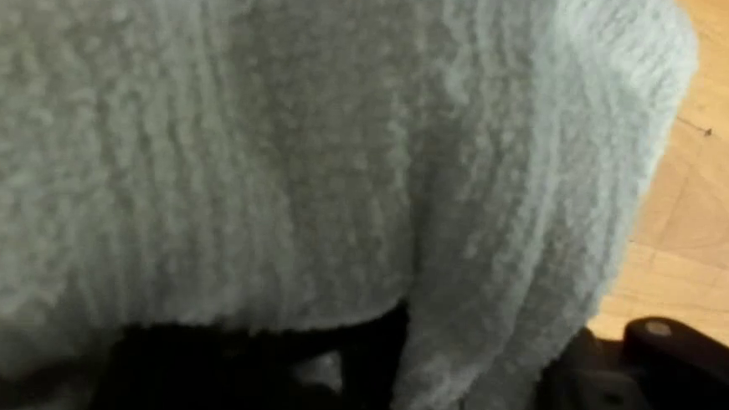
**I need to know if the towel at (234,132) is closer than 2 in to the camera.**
No.

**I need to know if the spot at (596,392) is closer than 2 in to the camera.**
No.

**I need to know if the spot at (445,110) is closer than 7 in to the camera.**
Yes.

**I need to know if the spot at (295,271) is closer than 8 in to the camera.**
Yes.

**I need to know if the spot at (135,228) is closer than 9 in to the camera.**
Yes.

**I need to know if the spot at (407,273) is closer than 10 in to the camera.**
Yes.

